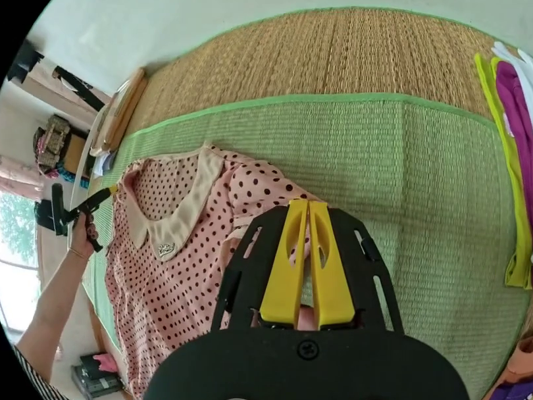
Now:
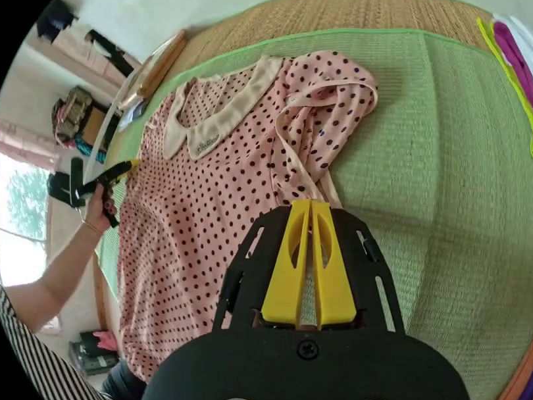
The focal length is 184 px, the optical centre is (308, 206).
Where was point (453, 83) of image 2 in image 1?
[430, 196]
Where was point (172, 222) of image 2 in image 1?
[155, 319]
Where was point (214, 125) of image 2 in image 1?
[169, 233]
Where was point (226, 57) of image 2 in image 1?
[175, 125]
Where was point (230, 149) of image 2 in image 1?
[189, 263]
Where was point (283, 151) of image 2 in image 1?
hidden
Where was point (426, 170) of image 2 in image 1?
hidden
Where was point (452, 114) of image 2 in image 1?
[417, 251]
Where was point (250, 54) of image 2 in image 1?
[196, 128]
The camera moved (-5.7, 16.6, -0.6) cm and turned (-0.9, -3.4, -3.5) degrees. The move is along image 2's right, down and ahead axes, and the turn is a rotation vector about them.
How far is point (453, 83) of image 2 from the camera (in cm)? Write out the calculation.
Match in image 1: (430, 196)
Lens distortion: too large to triangulate
Depth by eye ≈ 17.5 cm
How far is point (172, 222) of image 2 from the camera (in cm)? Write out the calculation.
Match in image 1: (155, 319)
Lens distortion: too large to triangulate
Depth by eye ≈ 26.6 cm
